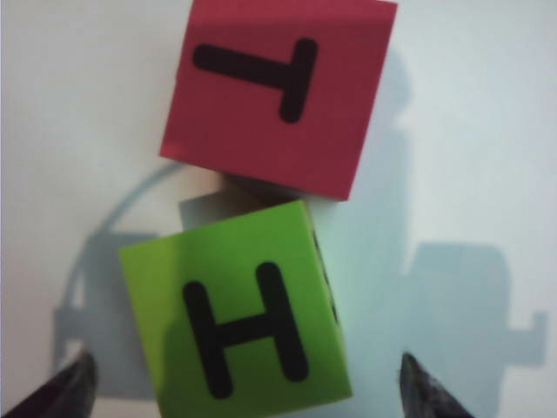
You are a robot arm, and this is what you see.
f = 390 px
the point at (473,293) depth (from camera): 14.4 centimetres
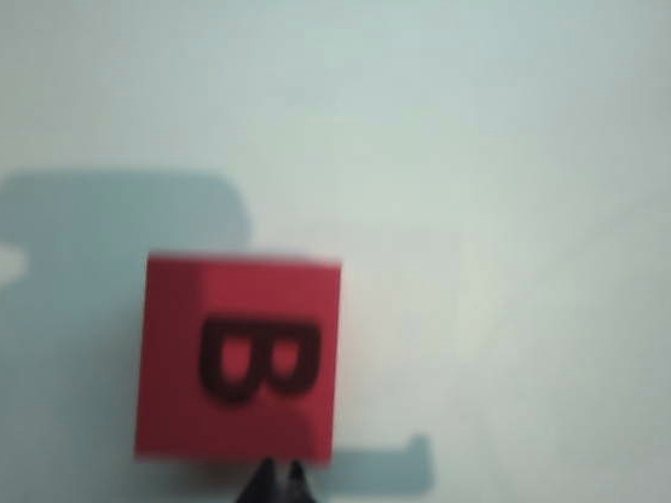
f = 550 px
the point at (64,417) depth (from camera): 18.8 centimetres
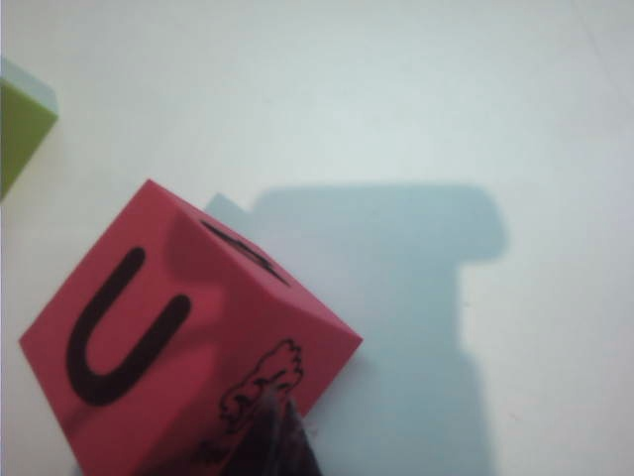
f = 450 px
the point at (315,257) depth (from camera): 15.1 centimetres
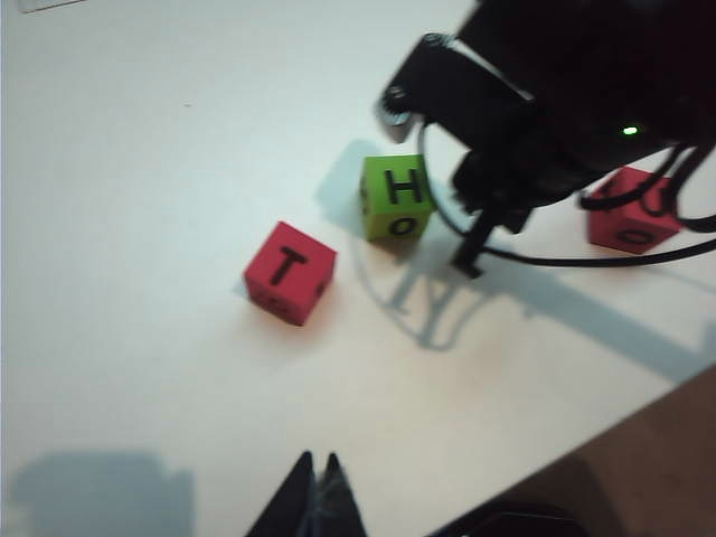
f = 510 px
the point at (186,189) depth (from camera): 43.0 centimetres
